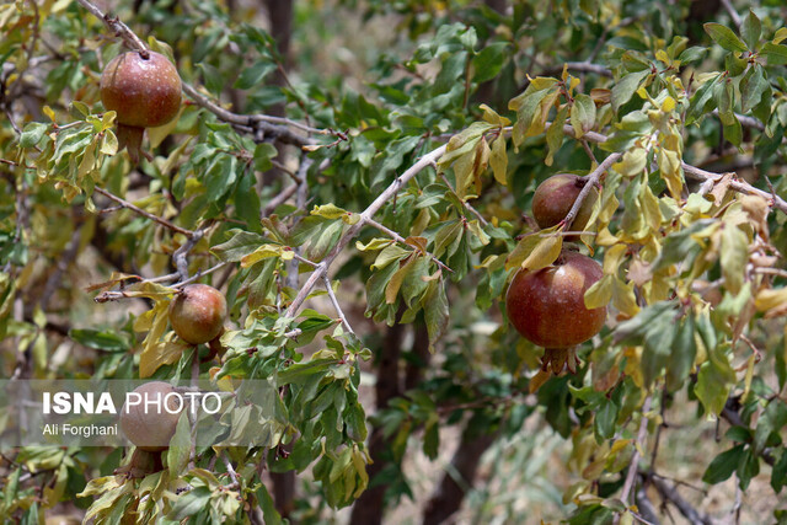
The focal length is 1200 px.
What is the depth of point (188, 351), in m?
0.992
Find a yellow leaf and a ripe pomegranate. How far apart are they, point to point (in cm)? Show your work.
Yellow leaf: at (499, 160), depth ≈ 95.4 cm
Ripe pomegranate: at (140, 95), depth ≈ 99.7 cm
Offset in the image plane ≈ 30.0 cm
Depth offset = 99.7 - 95.4 = 4.3 cm
Distance = sqrt(offset in the image plane^2 + depth offset^2) = sqrt(30.0^2 + 4.3^2) = 30.3 cm
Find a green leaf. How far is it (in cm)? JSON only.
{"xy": [681, 355], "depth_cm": 75.0}
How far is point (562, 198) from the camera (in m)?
0.921
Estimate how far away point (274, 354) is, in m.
0.873
